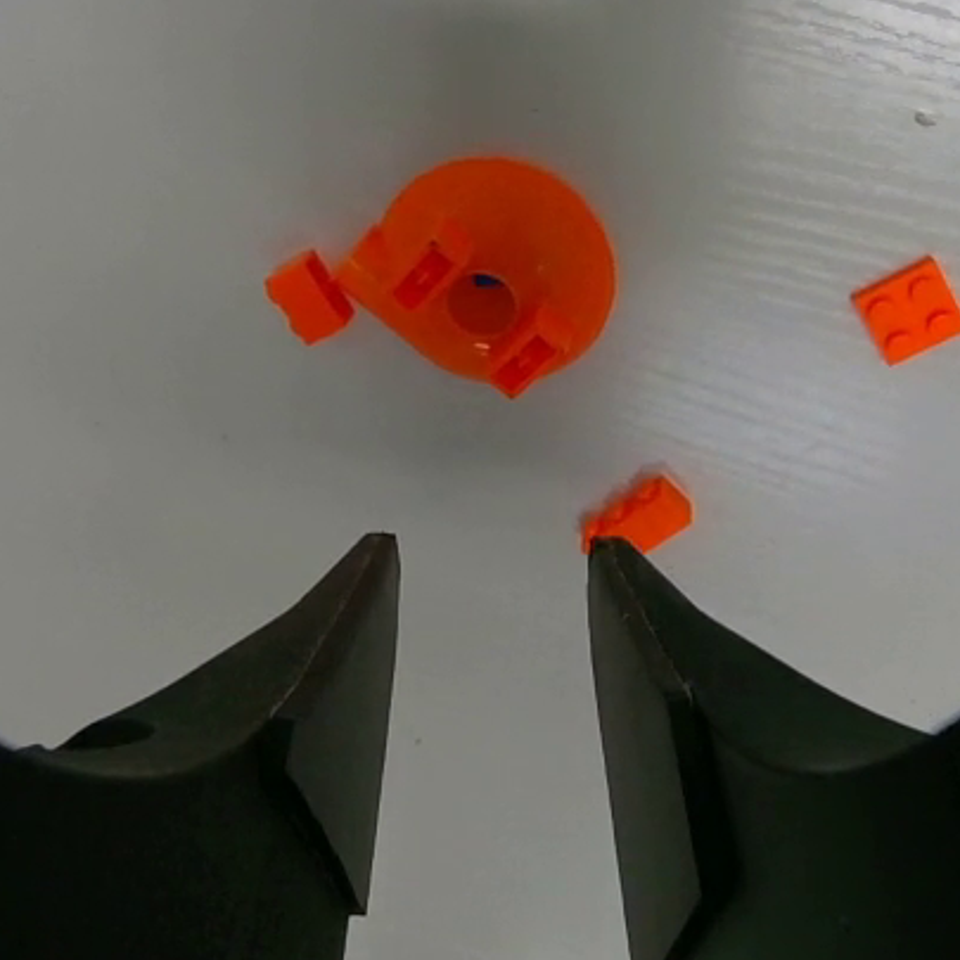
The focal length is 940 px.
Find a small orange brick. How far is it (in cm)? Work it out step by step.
Location: (638, 515)
Opposite edges: (613, 493), (654, 549)
Apparent span = sqrt((654 - 613)^2 + (549 - 493)^2) = 69 px
Real span: about 1.5 cm
Depth = focal length * real span / apparent span = 940 * 1.5 / 69 = 20.4 cm
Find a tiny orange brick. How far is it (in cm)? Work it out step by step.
Location: (299, 295)
Opposite edges: (286, 264), (334, 335)
Apparent span = sqrt((334 - 286)^2 + (335 - 264)^2) = 86 px
Real span: about 1.7 cm
Depth = focal length * real span / apparent span = 940 * 1.7 / 86 = 18.6 cm
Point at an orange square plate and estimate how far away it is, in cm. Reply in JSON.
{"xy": [909, 309], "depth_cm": 17.3}
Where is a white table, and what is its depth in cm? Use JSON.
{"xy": [86, 72], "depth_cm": 17.4}
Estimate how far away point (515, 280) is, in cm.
17.0
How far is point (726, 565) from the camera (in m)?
0.21
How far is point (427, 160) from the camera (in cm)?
17.4
